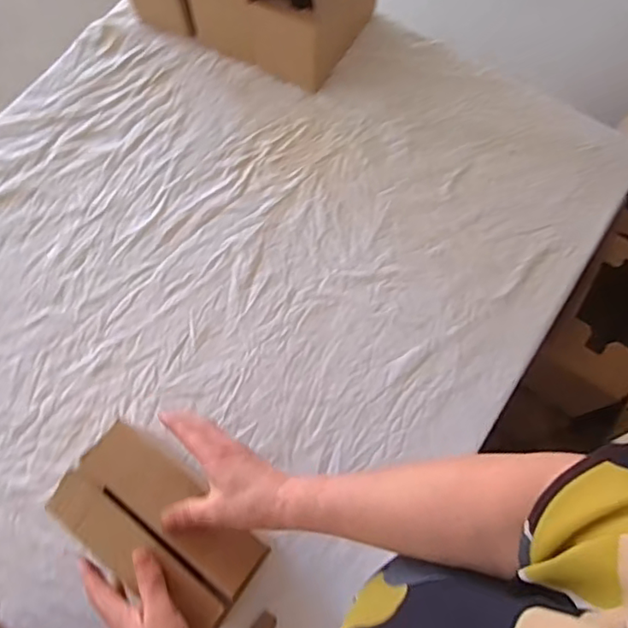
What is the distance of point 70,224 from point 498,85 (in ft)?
2.183

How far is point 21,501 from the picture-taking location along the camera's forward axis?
0.674 meters

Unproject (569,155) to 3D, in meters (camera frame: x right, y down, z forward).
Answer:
(0.359, -0.225, 0.811)

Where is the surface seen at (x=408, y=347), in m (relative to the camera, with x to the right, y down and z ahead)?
(0.118, 0.040, 0.732)

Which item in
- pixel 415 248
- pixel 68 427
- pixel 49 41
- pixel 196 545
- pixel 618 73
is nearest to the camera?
pixel 196 545

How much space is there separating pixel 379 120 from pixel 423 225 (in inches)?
7.29

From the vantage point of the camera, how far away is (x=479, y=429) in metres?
0.706

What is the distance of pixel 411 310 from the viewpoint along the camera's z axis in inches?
29.44

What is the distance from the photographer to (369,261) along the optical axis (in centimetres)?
76.9

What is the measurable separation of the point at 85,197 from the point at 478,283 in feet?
1.825

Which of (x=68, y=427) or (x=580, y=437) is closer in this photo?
(x=68, y=427)

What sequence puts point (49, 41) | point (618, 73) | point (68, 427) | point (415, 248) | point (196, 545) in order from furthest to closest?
point (49, 41), point (618, 73), point (415, 248), point (68, 427), point (196, 545)

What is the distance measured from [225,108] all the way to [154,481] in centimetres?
55.5

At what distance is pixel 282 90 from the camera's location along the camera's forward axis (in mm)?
858

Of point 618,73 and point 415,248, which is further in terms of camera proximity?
point 618,73

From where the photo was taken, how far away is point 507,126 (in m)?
0.843

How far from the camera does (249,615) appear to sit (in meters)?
0.638

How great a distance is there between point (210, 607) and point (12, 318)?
462 millimetres

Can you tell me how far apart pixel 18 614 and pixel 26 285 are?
1.288ft

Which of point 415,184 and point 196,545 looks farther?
point 415,184

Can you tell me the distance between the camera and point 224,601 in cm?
50.3

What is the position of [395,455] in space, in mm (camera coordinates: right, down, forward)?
(94, 164, 691)

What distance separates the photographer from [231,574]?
20.22 inches
